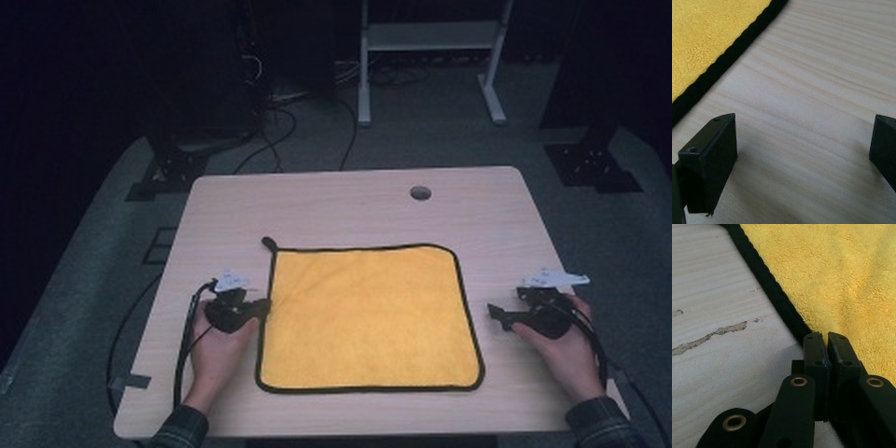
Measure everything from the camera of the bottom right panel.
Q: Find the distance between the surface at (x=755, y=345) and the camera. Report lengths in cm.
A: 11.7 centimetres
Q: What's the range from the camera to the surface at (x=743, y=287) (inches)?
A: 5.4 inches
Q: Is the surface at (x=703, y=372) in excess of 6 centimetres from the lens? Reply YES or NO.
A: YES
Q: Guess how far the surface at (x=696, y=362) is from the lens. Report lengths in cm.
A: 11.1 centimetres
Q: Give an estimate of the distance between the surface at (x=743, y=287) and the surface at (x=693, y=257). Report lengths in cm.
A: 4.5 centimetres
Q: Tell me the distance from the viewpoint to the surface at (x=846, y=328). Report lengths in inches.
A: 5.0 inches
